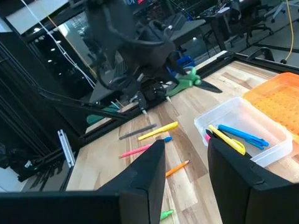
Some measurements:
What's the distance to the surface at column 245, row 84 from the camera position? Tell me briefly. Roughly 59 cm from the viewpoint.
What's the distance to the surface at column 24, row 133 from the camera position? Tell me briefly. Roughly 273 cm from the viewpoint.
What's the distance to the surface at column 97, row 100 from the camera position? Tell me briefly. Roughly 112 cm from the viewpoint.
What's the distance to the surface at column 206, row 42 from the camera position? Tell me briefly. Roughly 339 cm from the viewpoint.
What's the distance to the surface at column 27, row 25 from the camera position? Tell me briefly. Roughly 319 cm from the viewpoint.
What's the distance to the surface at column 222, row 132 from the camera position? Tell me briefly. Roughly 46 cm from the viewpoint.
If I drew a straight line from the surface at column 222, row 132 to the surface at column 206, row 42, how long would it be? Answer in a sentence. I'd say 330 cm.
